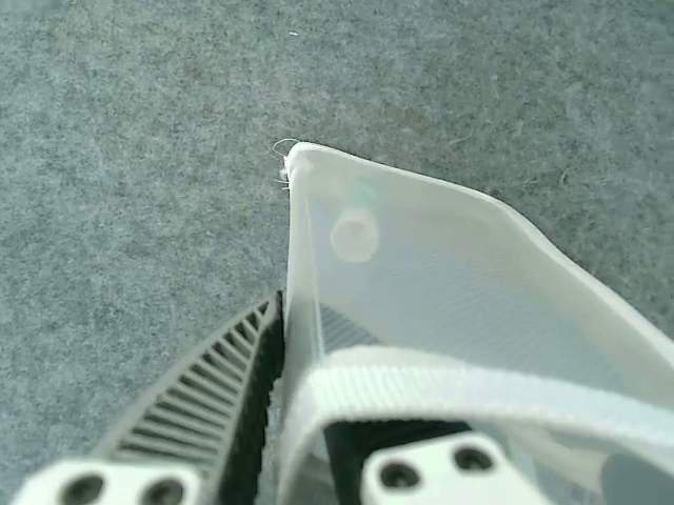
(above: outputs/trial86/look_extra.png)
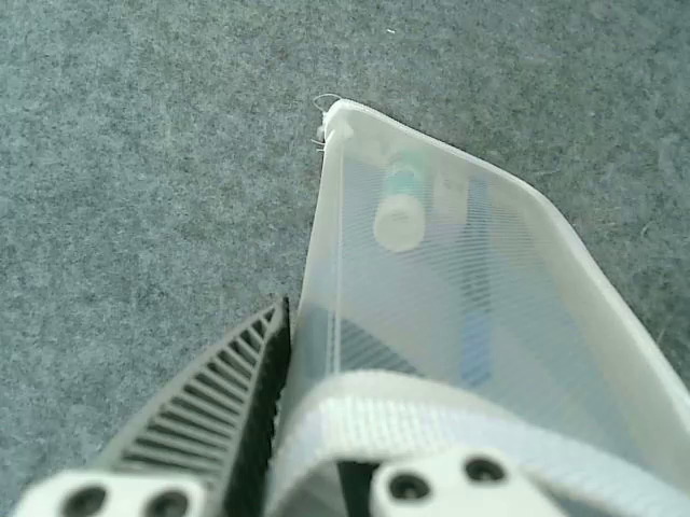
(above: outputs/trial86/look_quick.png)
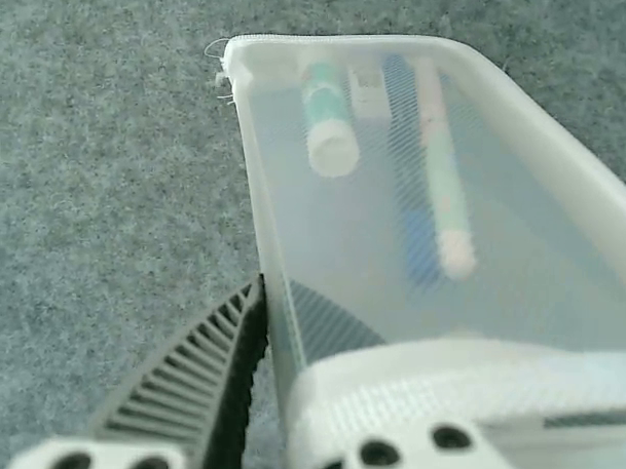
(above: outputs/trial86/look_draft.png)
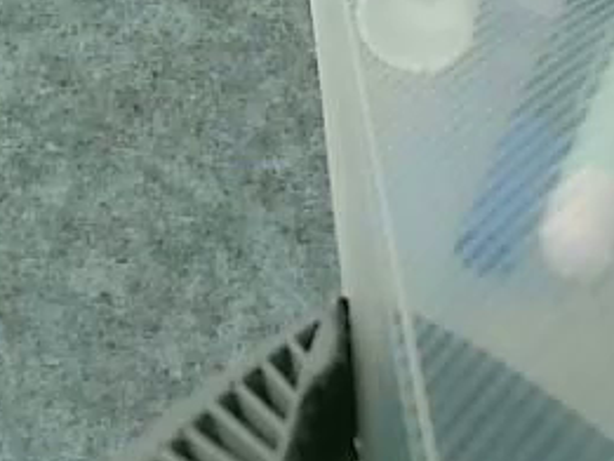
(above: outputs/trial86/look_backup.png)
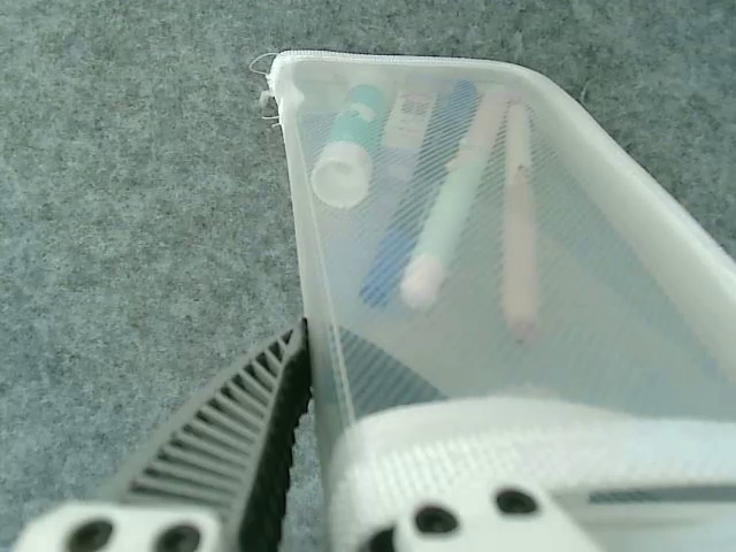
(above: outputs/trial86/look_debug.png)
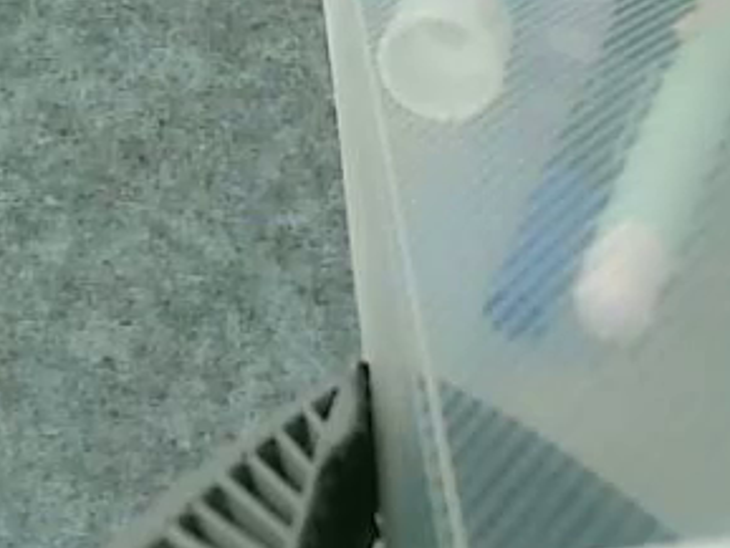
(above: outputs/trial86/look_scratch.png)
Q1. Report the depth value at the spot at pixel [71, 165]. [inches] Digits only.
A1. 9.8

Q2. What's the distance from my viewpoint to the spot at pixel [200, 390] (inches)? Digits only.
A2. 9.6

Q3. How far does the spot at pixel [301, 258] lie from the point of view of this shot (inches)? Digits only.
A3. 9.6

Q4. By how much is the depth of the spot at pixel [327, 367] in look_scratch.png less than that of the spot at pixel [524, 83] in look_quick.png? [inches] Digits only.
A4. 1.7

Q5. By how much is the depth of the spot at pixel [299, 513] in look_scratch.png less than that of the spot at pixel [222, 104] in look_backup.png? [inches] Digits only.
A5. 5.5

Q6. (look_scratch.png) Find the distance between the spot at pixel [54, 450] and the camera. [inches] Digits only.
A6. 9.7

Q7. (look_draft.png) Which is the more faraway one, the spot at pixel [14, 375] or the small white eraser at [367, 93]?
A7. spot at pixel [14, 375]

